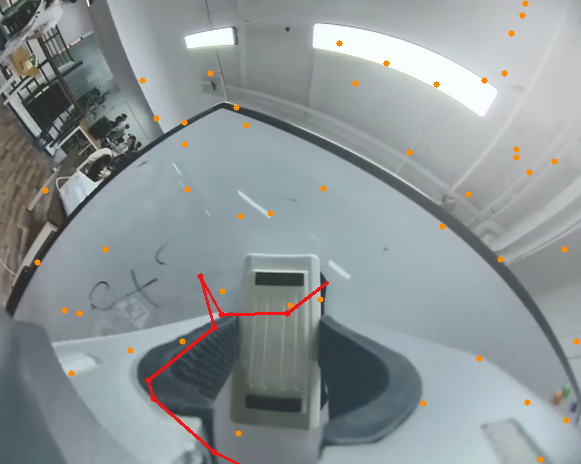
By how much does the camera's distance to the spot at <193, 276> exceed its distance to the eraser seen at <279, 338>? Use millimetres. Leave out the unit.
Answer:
48
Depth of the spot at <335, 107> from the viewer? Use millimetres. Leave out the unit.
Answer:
1816
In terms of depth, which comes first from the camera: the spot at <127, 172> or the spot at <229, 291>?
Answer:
spot at <229, 291>
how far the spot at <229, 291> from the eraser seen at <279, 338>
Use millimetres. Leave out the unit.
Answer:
63
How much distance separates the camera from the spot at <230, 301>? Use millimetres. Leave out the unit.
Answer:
131
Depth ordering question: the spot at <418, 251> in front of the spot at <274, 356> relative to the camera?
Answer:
No
